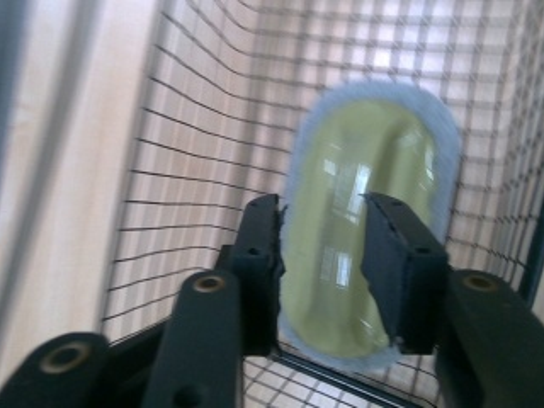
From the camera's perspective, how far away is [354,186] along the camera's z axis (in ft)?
0.48

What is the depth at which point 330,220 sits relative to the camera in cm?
15.3

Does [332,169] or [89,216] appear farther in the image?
[89,216]

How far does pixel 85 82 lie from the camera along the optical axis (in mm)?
276

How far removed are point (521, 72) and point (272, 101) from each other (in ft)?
0.41

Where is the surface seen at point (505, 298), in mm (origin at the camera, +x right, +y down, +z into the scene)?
(43, 17, 66)

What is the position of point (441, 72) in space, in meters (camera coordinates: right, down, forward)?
(0.084, -0.065, 0.179)

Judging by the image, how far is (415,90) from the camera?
165 mm

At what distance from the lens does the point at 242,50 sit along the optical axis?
0.22m

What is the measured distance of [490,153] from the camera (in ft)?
0.56

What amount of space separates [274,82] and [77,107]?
0.525 feet

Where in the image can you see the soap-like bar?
(362, 230)

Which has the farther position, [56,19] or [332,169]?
[56,19]

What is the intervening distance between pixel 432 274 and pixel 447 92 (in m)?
0.14

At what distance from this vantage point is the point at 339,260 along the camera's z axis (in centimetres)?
14.9

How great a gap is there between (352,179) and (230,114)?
106 millimetres

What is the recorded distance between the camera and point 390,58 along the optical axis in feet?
0.62

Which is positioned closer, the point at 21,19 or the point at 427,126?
the point at 427,126
